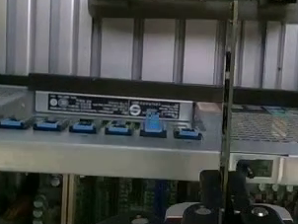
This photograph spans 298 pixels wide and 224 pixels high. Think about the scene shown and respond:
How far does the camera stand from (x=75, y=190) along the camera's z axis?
37.6 cm

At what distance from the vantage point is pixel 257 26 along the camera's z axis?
361mm

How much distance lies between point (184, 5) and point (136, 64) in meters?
0.072

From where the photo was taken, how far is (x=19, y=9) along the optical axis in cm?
36.5

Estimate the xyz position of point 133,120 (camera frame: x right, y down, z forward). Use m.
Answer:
(-0.013, 0.007, 0.363)

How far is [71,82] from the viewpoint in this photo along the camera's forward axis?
360 mm

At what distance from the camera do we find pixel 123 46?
36.9cm

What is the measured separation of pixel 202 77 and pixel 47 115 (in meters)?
0.146

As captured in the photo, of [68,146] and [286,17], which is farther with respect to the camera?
[286,17]

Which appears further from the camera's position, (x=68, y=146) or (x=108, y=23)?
(x=108, y=23)

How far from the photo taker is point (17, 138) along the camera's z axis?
216 millimetres

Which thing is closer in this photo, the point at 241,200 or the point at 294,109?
the point at 241,200

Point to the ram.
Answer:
(229, 96)

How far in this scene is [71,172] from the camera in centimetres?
21.4

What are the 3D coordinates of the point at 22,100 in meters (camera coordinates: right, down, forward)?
(-0.104, -0.011, 0.333)

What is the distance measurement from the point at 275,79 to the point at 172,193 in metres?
0.148

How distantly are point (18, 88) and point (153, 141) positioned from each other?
0.191 m

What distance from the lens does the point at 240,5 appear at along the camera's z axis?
13.86 inches
